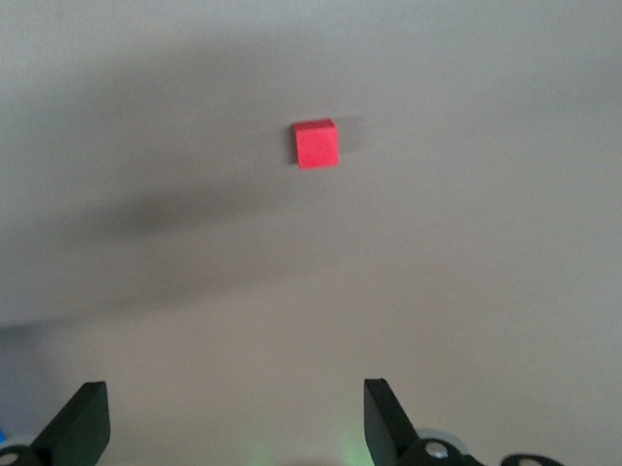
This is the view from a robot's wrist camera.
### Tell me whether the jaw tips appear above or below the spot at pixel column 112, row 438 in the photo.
In the photo, the jaw tips are above the spot at pixel column 112, row 438.

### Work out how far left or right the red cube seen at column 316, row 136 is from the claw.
From here, 5.7 centimeters to the right.

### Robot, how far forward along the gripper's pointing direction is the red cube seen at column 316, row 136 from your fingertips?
Still 23.2 centimeters.

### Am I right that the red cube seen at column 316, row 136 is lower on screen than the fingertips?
No.

